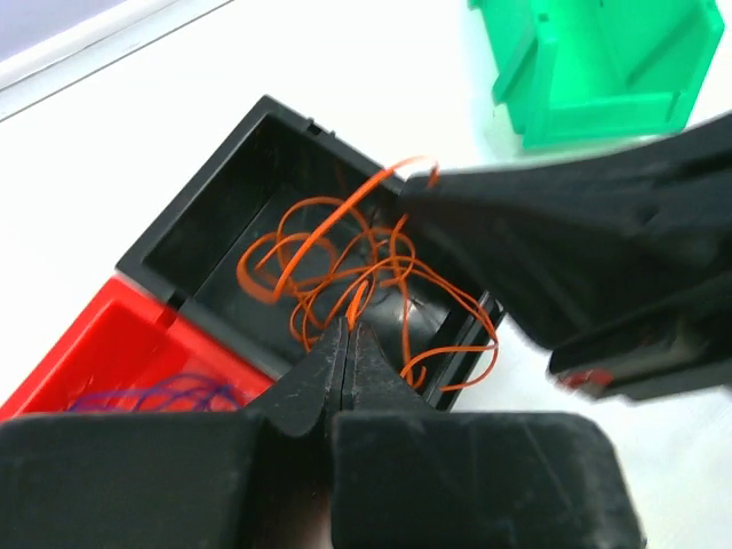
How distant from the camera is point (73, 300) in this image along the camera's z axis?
0.278 metres

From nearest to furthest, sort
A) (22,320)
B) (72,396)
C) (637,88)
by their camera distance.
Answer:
(72,396) < (22,320) < (637,88)

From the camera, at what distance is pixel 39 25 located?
31.4 cm

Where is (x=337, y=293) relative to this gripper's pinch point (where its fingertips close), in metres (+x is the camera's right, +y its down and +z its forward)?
(-0.014, -0.008, 0.139)

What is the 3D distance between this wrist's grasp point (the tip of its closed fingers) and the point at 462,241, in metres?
0.050

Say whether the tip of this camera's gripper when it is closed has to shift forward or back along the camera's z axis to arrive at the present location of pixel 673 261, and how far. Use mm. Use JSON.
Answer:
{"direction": "back", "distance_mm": 36}

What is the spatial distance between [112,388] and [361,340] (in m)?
0.196

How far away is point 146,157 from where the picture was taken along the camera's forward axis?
30.5 centimetres

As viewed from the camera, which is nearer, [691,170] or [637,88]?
[691,170]

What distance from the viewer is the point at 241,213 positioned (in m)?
0.277

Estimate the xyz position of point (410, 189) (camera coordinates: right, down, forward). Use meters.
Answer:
(0.015, -0.034, 0.166)

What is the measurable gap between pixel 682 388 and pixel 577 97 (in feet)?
0.932

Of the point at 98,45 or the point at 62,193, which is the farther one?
the point at 98,45

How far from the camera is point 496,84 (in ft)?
1.069

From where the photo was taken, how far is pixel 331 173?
10.03 inches

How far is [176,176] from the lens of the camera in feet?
0.996

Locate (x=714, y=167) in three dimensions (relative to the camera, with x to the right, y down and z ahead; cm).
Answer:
(9.4, -3.1, 12.0)

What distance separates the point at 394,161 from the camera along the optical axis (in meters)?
0.319

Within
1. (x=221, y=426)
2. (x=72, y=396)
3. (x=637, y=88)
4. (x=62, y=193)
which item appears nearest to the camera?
(x=221, y=426)

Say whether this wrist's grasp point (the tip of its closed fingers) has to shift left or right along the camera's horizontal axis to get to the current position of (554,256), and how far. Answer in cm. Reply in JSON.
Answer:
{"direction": "right", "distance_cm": 6.3}

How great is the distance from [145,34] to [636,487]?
0.468 metres

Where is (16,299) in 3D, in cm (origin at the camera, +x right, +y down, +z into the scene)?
(-22.0, 1.1, 27.6)

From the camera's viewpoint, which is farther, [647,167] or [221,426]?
[647,167]

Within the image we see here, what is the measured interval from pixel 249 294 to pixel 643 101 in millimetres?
288

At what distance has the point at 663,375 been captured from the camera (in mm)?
128

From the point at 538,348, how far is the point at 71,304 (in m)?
0.273

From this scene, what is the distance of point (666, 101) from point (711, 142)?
0.220 meters
